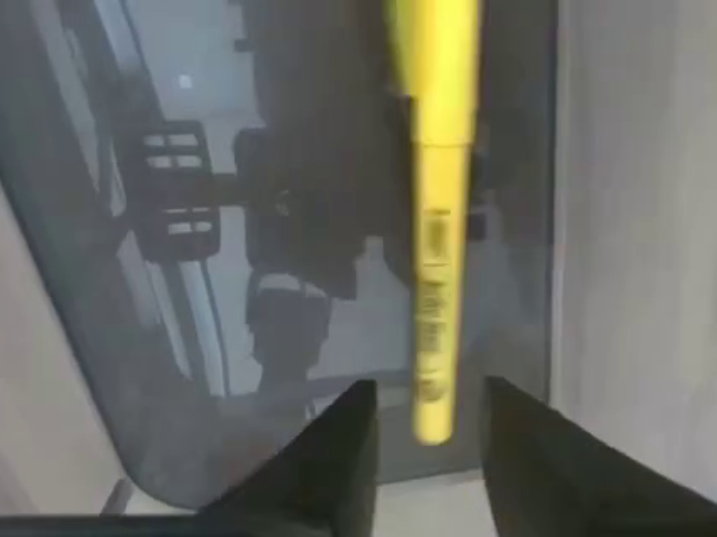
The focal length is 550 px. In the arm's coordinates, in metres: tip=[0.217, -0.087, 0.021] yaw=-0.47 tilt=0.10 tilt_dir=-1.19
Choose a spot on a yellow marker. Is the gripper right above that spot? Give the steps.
Yellow marker: at (432, 254)
Where the gripper would land: (408, 322)
Error right in the picture ≈ 0.001 m
Error up in the picture ≈ 0.026 m
Picture right, in the arm's axes = (cos(yaw), sin(yaw)) = (cos(-0.47), sin(-0.47)) = (0.892, -0.453)
Picture up, in the arm's axes = (-sin(yaw), cos(yaw)) = (0.453, 0.892)
Move = error right · picture right + error up · picture up = 0.001 · (0.892, -0.453) + 0.026 · (0.453, 0.892) = (0.013, 0.023) m
Goal = tip + move = (0.217, -0.087) + (0.013, 0.023) = (0.230, -0.064) m
Length of the move = √(0.013² + 0.023²) = 0.026 m
Lined up (within 0.02 m)? 0.026 ≥ 0.02, so no
